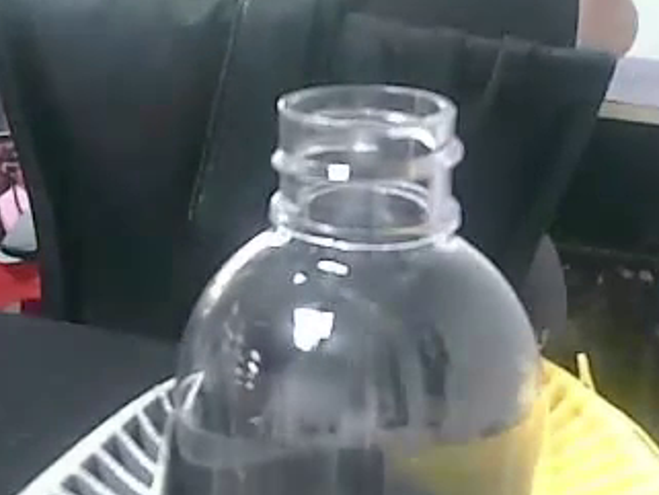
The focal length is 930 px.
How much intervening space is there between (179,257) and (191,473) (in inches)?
24.16

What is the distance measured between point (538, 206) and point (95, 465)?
2.126ft

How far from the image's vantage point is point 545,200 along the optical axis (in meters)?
0.722

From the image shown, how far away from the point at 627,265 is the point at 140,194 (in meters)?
1.093

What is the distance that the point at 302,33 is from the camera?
61.9 centimetres

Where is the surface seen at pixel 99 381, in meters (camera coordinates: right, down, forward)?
(-0.116, 0.067, 0.474)

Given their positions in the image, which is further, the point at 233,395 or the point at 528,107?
the point at 528,107

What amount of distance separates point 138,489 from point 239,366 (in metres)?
0.018

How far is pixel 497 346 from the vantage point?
0.102 m

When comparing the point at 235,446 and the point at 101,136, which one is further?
the point at 101,136

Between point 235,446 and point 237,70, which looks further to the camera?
point 237,70

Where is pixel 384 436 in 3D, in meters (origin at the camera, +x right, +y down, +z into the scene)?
(0.006, 0.019, 0.096)

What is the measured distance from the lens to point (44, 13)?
662 millimetres

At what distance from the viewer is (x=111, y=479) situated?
0.340 feet

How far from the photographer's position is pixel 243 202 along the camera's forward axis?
66.8 cm

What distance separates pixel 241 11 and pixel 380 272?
1.832 feet

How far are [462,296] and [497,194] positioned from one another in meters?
0.612

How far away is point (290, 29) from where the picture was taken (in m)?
0.618

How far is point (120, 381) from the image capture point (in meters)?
0.475

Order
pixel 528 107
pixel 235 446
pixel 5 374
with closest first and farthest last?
pixel 235 446
pixel 5 374
pixel 528 107

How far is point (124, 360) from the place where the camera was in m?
0.497

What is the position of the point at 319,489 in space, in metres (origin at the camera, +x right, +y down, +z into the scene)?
(-0.001, 0.025, 0.097)

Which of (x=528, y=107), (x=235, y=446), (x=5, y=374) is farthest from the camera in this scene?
(x=528, y=107)
